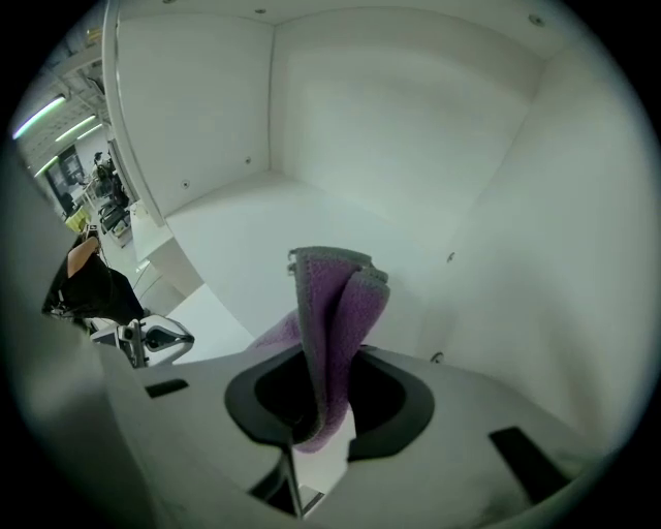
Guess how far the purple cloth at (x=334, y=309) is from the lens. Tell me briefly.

The depth of the purple cloth at (x=334, y=309) is 87 millimeters.

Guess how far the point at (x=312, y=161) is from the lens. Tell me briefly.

The depth of the point at (x=312, y=161) is 258 millimeters.

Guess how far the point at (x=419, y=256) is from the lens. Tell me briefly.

The depth of the point at (x=419, y=256) is 221 millimeters.

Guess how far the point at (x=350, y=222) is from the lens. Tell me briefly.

The depth of the point at (x=350, y=222) is 241 millimeters.

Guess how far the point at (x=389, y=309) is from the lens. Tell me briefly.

The depth of the point at (x=389, y=309) is 162 millimeters.

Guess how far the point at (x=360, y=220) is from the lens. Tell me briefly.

The depth of the point at (x=360, y=220) is 247 millimeters.

